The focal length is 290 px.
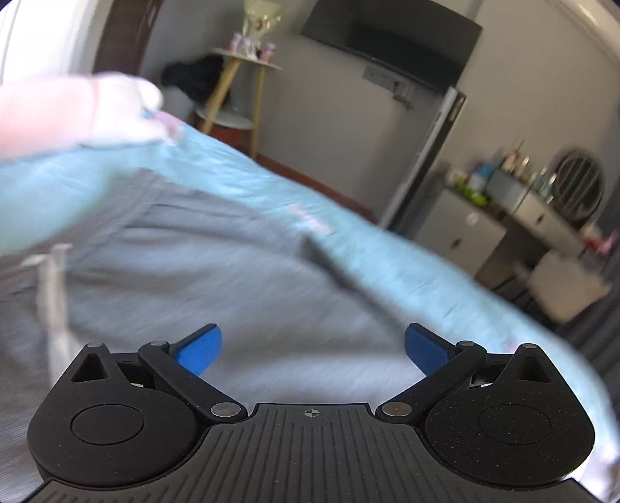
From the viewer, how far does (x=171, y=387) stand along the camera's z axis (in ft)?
0.221

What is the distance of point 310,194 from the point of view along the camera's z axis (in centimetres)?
50.7

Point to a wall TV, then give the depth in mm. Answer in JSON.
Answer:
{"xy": [388, 47], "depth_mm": 1251}

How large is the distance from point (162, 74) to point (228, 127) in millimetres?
639

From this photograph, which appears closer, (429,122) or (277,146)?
(429,122)

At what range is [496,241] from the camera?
3.890 ft

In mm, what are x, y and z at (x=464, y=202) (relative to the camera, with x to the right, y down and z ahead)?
(685, -251, 1178)

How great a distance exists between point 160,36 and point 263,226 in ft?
7.902

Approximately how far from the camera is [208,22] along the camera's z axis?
1442 mm

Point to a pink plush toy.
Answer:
[78, 112]

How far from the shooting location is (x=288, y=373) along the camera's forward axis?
19.8 centimetres

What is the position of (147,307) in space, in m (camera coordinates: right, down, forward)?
(-0.125, 0.038, 0.192)

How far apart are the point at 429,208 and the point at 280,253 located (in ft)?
3.768

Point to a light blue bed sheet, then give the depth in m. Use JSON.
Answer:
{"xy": [407, 271], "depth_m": 0.428}

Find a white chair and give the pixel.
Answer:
(566,286)

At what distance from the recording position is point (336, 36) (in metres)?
1.295

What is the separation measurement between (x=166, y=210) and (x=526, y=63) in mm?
1873

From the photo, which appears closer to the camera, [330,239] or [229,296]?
[229,296]

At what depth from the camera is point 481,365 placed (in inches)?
3.12

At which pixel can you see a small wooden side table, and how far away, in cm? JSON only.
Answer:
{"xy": [257, 104], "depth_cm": 159.6}

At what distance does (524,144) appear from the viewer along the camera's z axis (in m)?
1.217

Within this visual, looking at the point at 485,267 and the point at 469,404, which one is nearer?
the point at 469,404
